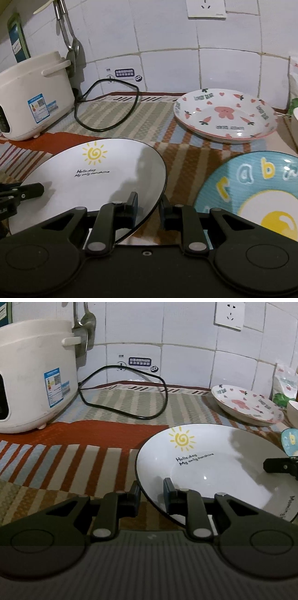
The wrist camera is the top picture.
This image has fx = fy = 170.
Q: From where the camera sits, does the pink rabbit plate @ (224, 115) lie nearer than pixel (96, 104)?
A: yep
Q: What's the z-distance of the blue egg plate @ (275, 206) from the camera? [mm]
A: 149 mm
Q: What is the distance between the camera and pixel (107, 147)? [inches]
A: 9.0 in
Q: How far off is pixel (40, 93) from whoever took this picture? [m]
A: 0.356 m
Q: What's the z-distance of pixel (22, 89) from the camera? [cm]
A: 31.0 cm
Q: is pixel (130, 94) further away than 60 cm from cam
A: nope
